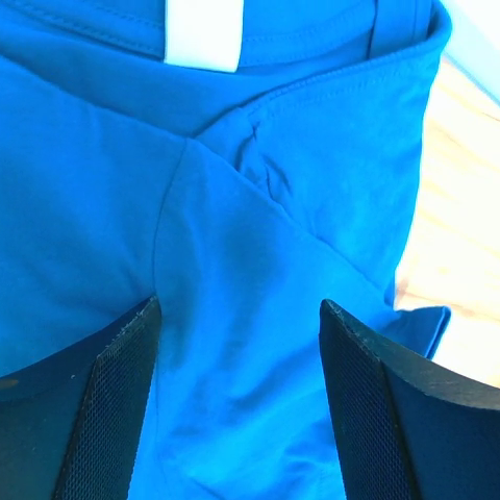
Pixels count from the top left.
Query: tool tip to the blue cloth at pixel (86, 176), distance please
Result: Looks like 6.9cm.
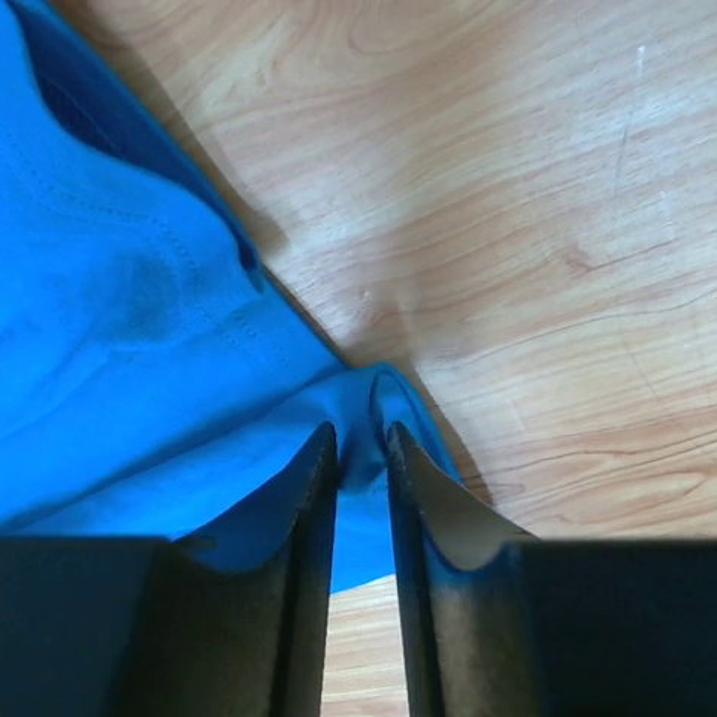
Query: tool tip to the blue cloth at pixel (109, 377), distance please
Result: Looks like 8.3cm.
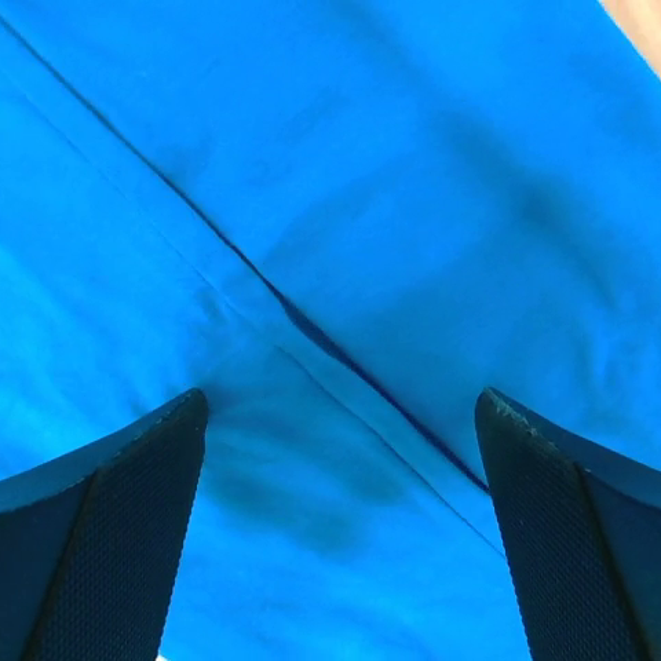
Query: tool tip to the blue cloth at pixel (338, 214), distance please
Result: Looks like 5.1cm.
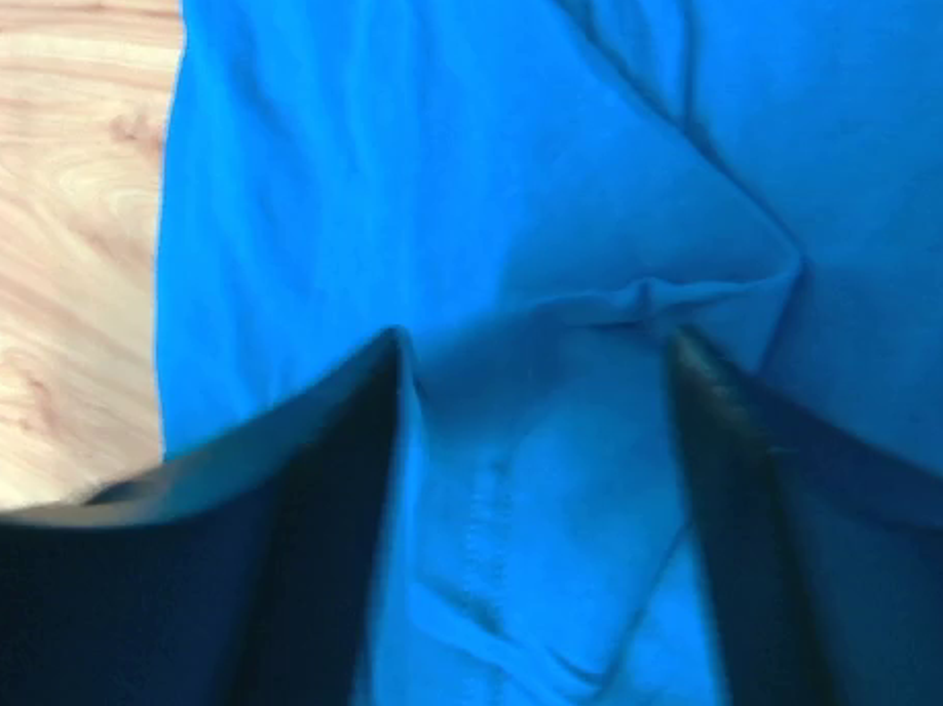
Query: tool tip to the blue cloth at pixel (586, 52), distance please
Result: Looks like 5.7cm.
